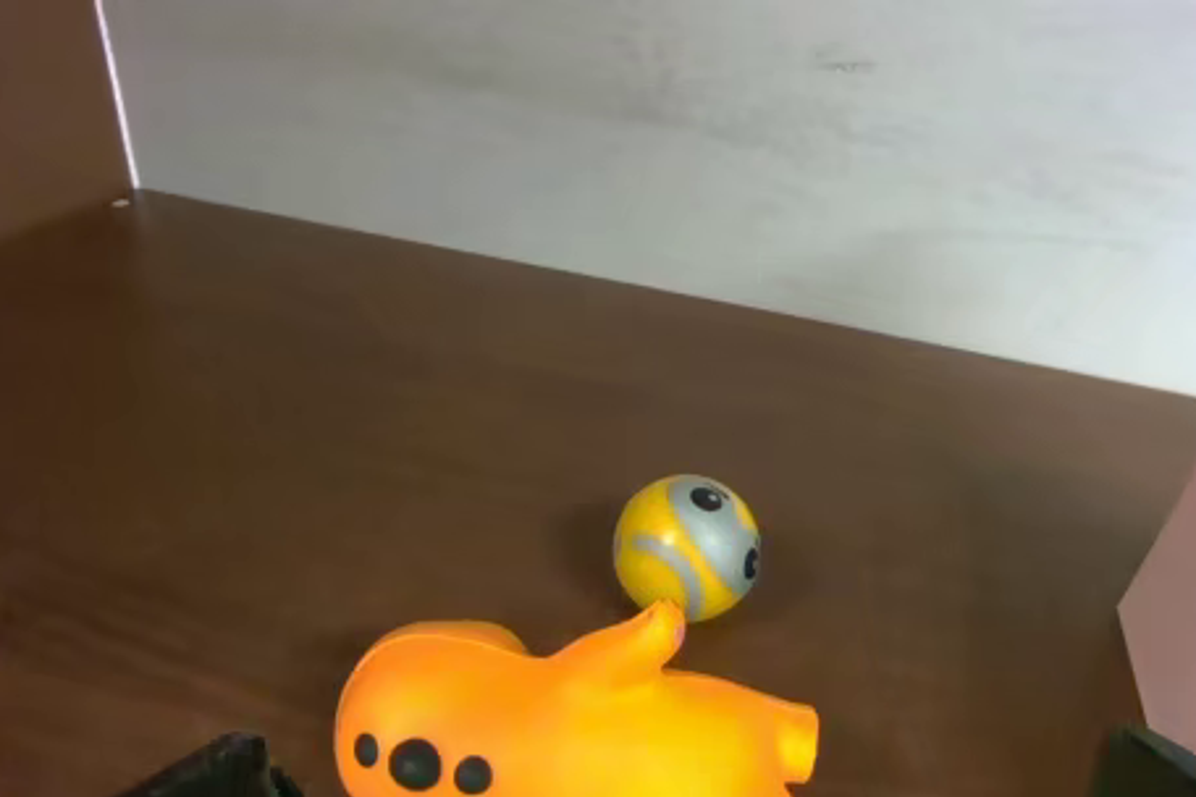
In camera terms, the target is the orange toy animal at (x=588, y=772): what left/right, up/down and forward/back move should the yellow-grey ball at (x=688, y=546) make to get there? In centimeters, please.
left: 2 cm, down: 5 cm, back: 9 cm
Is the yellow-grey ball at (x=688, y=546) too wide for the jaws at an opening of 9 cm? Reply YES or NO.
NO
